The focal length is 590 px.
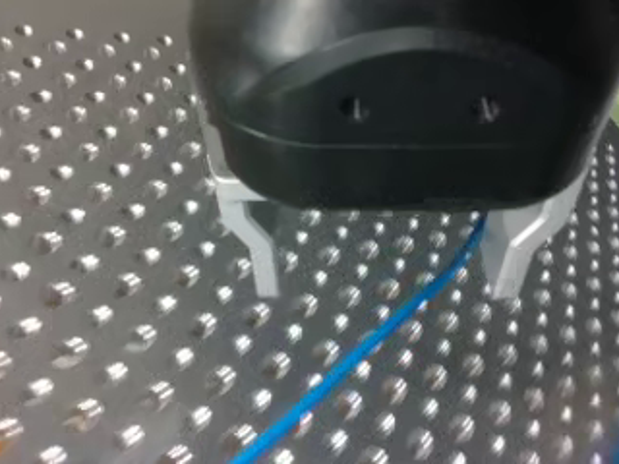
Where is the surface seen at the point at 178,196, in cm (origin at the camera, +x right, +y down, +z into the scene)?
(-5.0, -1.4, 23.0)

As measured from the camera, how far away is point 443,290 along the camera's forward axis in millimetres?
248

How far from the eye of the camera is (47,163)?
0.716ft

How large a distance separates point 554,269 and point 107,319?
20.8 cm

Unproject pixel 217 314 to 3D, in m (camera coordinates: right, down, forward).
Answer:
(-0.031, 0.028, 0.203)

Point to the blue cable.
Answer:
[368,343]

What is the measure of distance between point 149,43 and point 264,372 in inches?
6.66

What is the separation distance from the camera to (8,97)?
231mm

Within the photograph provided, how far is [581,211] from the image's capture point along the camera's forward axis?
0.328m

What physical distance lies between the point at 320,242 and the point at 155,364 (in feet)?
0.279

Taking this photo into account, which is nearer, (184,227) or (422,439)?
(422,439)

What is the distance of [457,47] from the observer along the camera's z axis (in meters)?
0.071

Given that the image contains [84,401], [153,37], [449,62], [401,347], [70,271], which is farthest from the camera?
[153,37]

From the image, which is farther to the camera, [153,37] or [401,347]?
[153,37]

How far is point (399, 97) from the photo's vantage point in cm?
7.6

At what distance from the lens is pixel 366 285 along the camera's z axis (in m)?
0.235

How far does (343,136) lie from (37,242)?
5.85 inches

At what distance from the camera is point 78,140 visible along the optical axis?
9.05 inches
